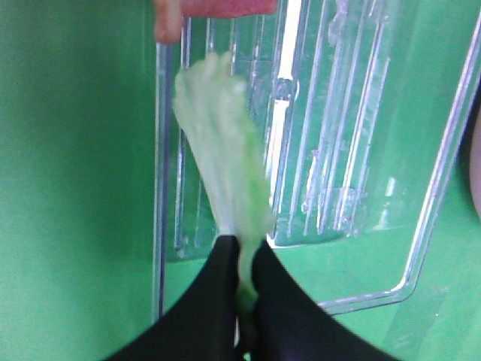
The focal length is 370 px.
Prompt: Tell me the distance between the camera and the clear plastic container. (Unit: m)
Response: about 0.208 meters

